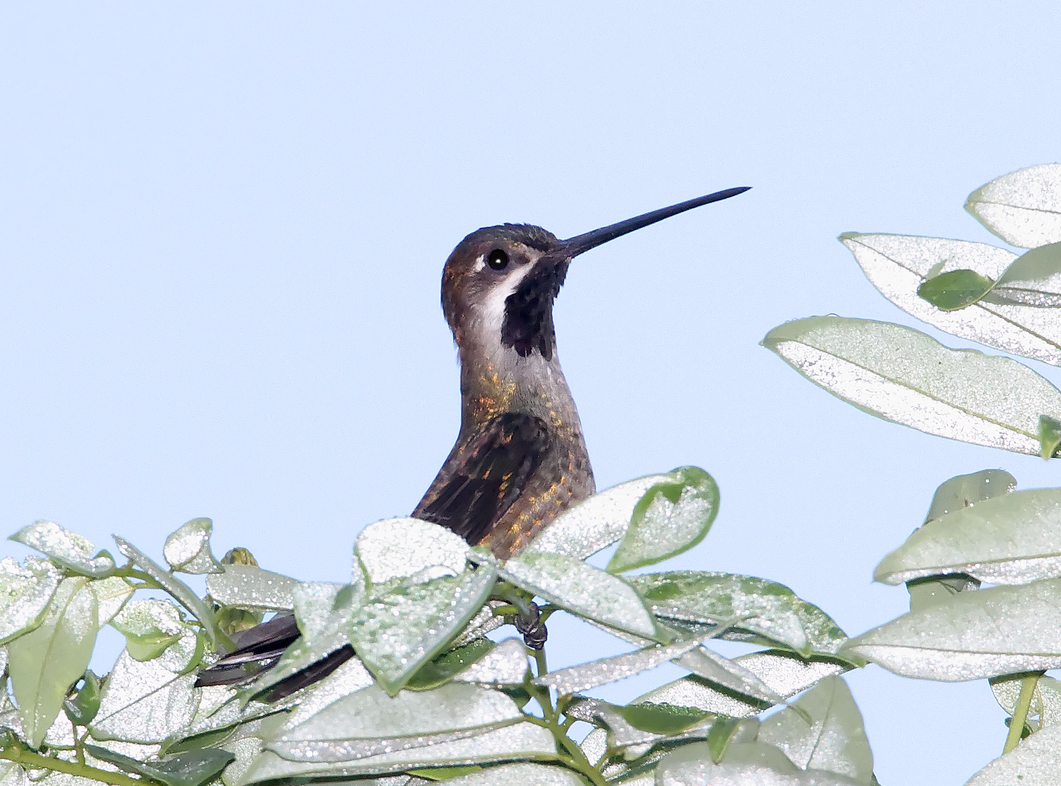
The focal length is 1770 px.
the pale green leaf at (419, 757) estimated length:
5.5 cm
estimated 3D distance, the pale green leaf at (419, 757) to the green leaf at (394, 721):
0.9 cm
